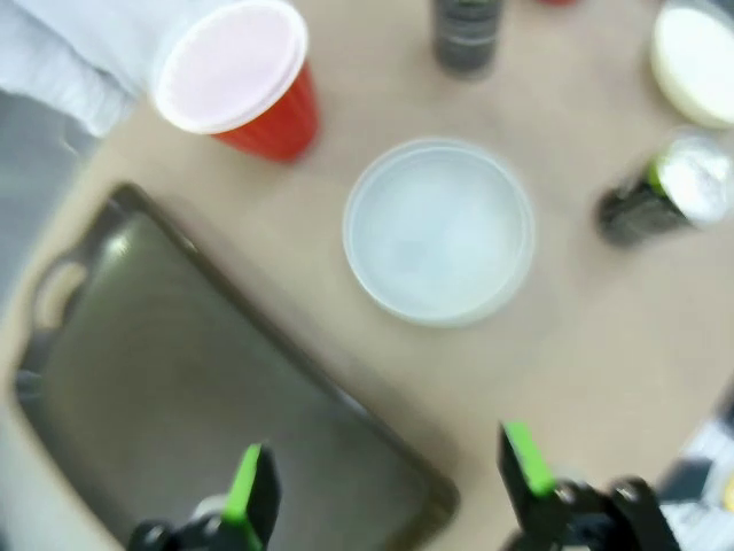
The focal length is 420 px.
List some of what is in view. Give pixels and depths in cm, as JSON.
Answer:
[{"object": "cut-out handle", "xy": [56, 296], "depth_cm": 33.2}, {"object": "bare table", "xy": [596, 346], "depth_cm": 26.9}, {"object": "tray", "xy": [162, 346], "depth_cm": 31.5}, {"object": "red cup", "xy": [247, 86], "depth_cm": 21.4}, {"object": "silver-topped can", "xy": [671, 189], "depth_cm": 16.3}]

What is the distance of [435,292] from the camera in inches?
11.35

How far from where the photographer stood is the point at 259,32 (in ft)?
0.709

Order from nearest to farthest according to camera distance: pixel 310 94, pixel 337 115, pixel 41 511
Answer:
pixel 310 94
pixel 337 115
pixel 41 511

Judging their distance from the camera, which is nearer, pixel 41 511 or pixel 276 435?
pixel 276 435

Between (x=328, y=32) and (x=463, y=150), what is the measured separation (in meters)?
0.182

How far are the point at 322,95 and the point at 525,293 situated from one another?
0.220 meters

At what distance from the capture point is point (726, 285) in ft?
0.825

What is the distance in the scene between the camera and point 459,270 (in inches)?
11.29

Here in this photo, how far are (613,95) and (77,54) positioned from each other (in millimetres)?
509

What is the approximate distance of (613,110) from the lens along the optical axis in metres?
0.277

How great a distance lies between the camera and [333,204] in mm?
306

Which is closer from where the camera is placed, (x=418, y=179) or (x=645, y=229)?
(x=645, y=229)

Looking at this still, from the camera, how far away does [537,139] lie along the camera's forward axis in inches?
11.22

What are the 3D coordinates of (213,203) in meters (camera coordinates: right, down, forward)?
(-0.125, -0.064, 0.321)

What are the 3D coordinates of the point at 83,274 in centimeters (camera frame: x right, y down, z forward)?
(-26.8, -0.7, 33.0)

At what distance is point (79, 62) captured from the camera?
0.317 meters

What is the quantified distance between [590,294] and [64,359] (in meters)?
0.472
